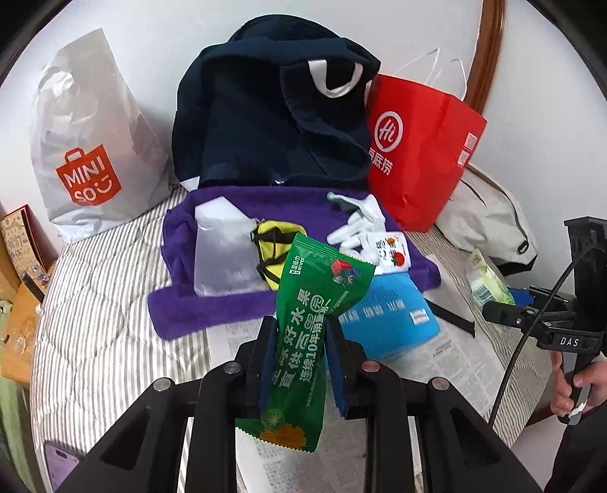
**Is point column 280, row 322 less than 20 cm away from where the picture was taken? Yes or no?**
Yes.

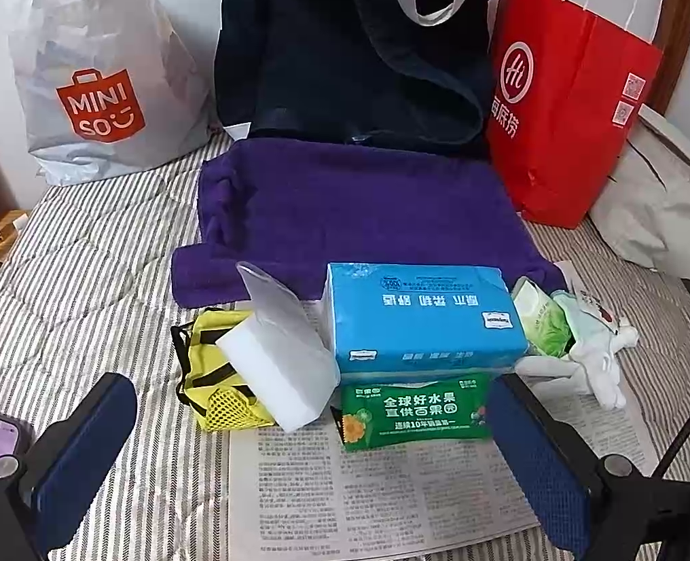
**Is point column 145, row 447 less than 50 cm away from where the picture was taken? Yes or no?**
Yes.

